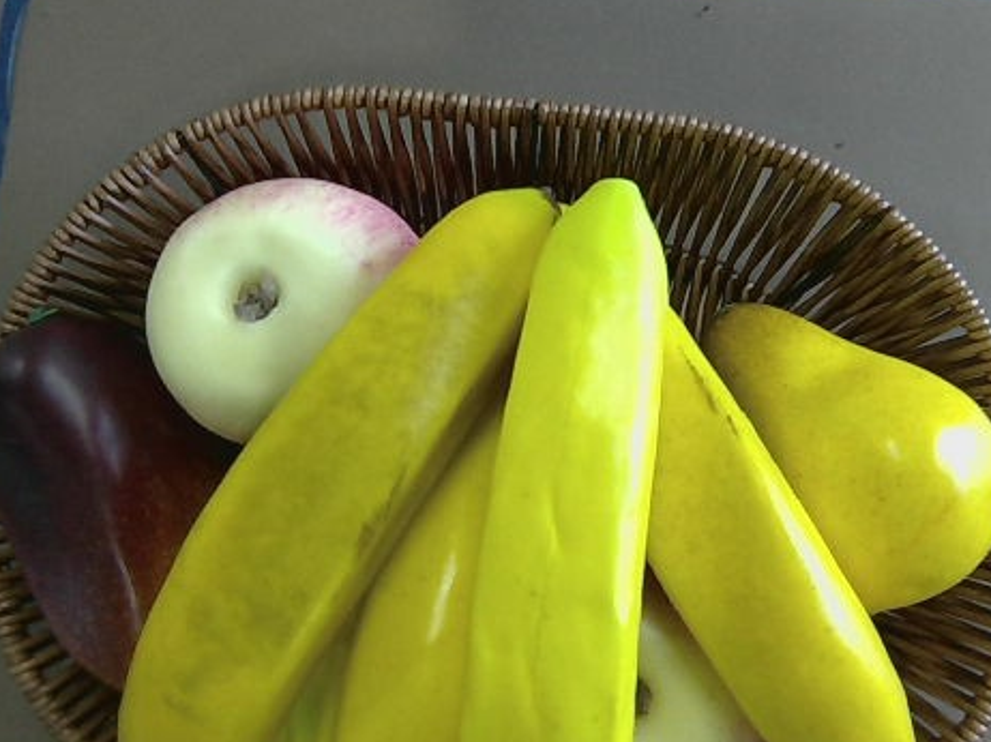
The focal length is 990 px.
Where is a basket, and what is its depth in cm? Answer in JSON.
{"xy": [760, 219], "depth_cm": 30.6}
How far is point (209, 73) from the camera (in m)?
0.35
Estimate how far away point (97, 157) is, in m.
0.35
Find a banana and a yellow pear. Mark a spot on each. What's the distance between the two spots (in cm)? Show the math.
Banana: pixel (307, 513), depth ~ 22.6 cm
Yellow pear: pixel (889, 455), depth ~ 24.4 cm
Offset in the image plane ~ 13.9 cm
Depth offset = 24.4 - 22.6 = 1.8 cm
Total distance = sqrt(offset in the image plane**2 + depth offset**2) = sqrt(13.9**2 + 1.8**2) = 14.0 cm
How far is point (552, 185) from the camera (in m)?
0.31
